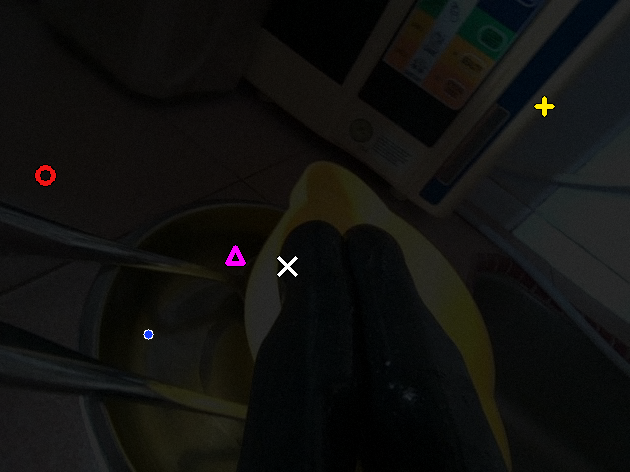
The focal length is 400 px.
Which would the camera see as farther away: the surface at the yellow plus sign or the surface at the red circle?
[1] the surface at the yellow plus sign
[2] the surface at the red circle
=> 1
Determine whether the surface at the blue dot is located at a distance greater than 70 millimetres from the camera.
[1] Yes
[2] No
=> 1
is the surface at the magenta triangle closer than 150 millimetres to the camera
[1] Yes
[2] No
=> 2
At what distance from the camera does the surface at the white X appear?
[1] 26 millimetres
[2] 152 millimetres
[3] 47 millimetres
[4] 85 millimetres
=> 4
